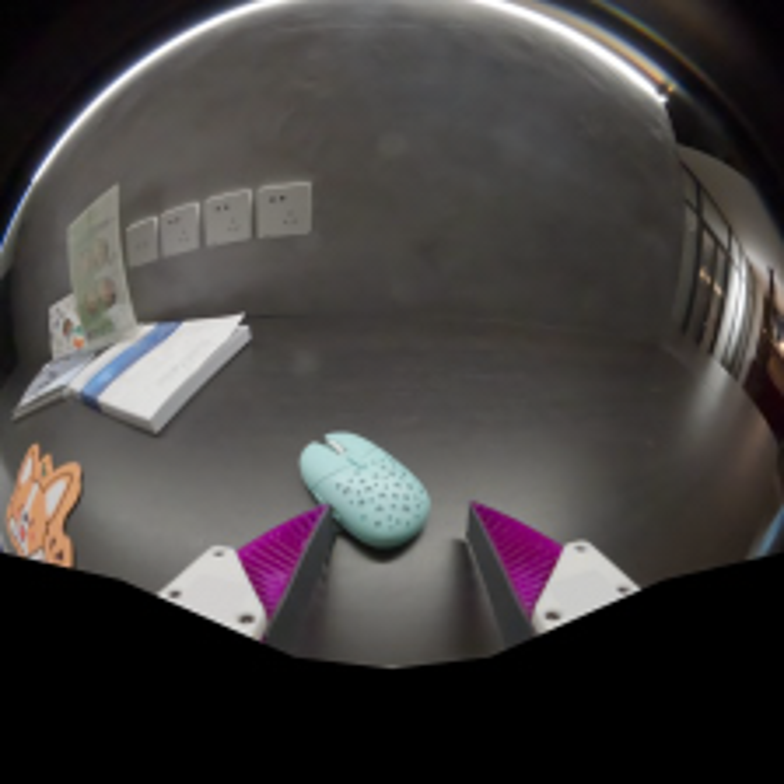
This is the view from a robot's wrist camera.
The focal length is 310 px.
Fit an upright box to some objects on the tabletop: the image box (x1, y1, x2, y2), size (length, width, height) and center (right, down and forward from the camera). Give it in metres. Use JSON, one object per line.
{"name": "mint green computer mouse", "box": [301, 434, 430, 550], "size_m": [0.094, 0.050, 0.039], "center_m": [-0.021, 0.067, 0.196]}

